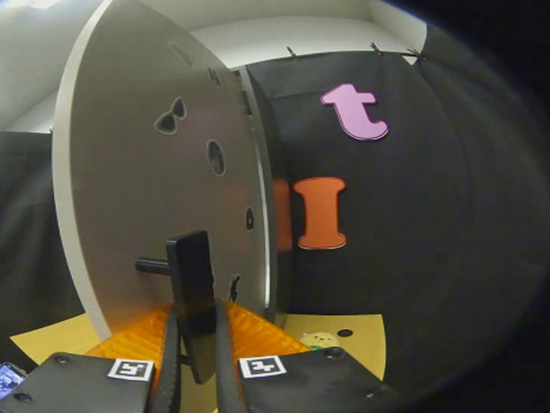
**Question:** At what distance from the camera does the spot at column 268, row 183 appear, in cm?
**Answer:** 34.2

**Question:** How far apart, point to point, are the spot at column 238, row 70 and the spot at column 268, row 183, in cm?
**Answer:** 19.1

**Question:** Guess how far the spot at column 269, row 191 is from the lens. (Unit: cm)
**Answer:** 34.3

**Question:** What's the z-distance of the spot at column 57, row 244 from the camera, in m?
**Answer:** 1.061

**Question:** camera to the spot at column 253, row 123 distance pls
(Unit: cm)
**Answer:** 33.2

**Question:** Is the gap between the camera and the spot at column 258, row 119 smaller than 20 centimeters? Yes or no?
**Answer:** no

